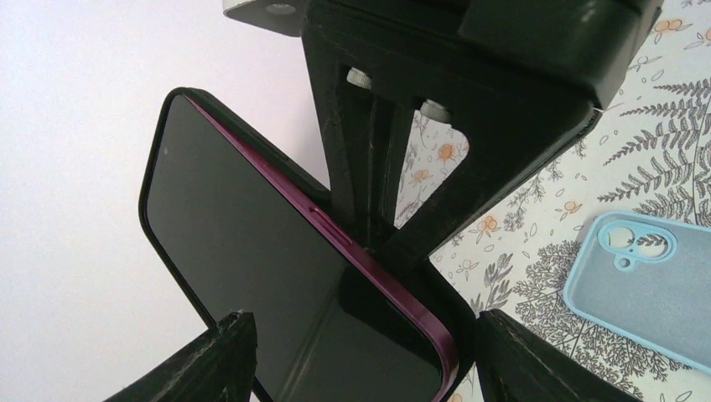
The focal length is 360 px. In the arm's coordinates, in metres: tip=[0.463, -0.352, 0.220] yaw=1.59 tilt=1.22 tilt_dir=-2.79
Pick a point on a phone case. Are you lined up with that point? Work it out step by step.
Phone case: at (638, 285)
Going straight down, the gripper lands at: (382, 337)
Gap right in the picture ≈ 0.047 m
Gap up in the picture ≈ 0.064 m
Picture right, in the arm's axes = (cos(yaw), sin(yaw)) = (cos(1.59), sin(1.59)) = (-0.019, 1.000)
Picture up, in the arm's axes = (-sin(yaw), cos(yaw)) = (-1.000, -0.019)
Move = gap right · picture right + gap up · picture up = 0.047 · (-0.019, 1.000) + 0.064 · (-1.000, -0.019) = (-0.065, 0.046) m
Target = tip + move = (0.463, -0.352) + (-0.065, 0.046) = (0.398, -0.306) m
Length of the move = √((-0.065)² + 0.046²) = 0.080 m
Lined up (within 0.02 m)? 0.080 ≥ 0.02, so no
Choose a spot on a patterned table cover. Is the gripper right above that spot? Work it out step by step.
Patterned table cover: at (635, 167)
Going straight down, the gripper lands at: (382, 337)
Gap right in the picture ≈ 0.079 m
Gap up in the picture ≈ 0.144 m
Picture right, in the arm's axes = (cos(yaw), sin(yaw)) = (cos(1.59), sin(1.59)) = (-0.019, 1.000)
Picture up, in the arm's axes = (-sin(yaw), cos(yaw)) = (-1.000, -0.019)
Move = gap right · picture right + gap up · picture up = 0.079 · (-0.019, 1.000) + 0.144 · (-1.000, -0.019) = (-0.146, 0.076) m
Target = tip + move = (0.463, -0.352) + (-0.146, 0.076) = (0.317, -0.276) m
Length of the move = √((-0.146)² + 0.076²) = 0.165 m
Lined up (within 0.02 m)? 0.165 ≥ 0.02, so no
